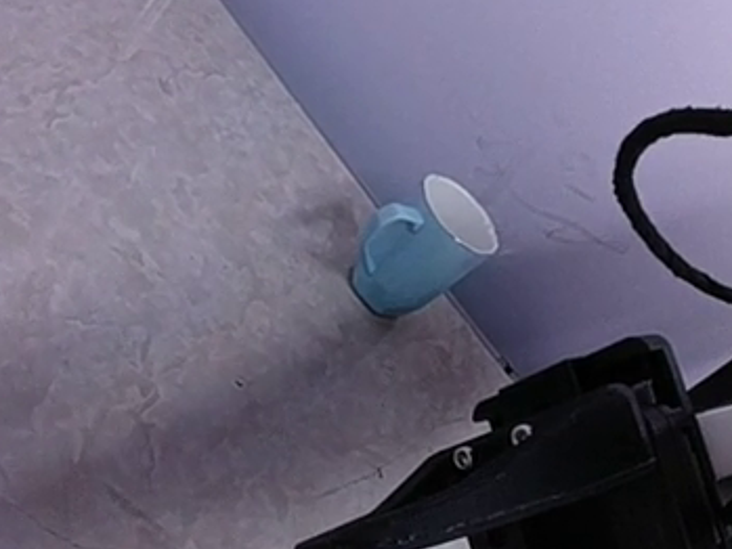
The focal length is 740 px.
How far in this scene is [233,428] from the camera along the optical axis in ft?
1.506

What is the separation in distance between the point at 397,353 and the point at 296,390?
13.1 centimetres

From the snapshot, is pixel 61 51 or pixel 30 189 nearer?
pixel 30 189

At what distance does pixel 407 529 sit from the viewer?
0.138 metres

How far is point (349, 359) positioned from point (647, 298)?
13.08 inches

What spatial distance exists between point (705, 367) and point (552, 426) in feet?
2.059

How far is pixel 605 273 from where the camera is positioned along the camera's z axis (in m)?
0.734

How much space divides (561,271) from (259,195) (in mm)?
329

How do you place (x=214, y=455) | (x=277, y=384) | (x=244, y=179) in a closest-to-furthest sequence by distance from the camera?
(x=214, y=455) → (x=277, y=384) → (x=244, y=179)

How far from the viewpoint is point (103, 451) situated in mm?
385

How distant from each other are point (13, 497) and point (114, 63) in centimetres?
39.8

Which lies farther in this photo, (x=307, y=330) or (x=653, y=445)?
(x=307, y=330)

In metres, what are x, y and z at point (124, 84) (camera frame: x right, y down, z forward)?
(-0.206, -0.157, 0.592)

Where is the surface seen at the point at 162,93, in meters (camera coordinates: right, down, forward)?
(-0.181, -0.157, 0.625)

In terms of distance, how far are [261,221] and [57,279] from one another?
0.211 m

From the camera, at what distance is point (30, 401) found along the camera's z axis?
37.3cm

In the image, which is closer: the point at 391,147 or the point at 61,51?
the point at 61,51

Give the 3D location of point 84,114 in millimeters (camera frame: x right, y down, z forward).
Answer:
(-219, -121, 538)

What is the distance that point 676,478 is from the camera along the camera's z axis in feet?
0.506

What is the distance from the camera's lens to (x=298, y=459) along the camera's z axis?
478 millimetres

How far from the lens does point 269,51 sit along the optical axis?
884mm

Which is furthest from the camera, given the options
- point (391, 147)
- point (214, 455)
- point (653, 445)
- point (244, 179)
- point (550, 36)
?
point (391, 147)

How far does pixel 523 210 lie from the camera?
765 millimetres
